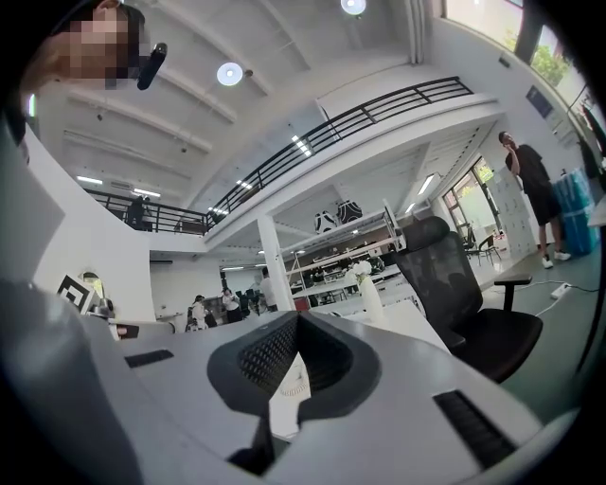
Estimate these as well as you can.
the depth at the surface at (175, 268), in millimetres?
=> 3718
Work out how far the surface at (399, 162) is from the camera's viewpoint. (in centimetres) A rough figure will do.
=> 238
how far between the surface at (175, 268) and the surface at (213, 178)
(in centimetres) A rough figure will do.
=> 330
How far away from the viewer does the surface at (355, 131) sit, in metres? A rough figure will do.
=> 2.10
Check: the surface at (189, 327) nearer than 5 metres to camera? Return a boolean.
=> true
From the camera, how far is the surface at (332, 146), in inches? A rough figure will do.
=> 78
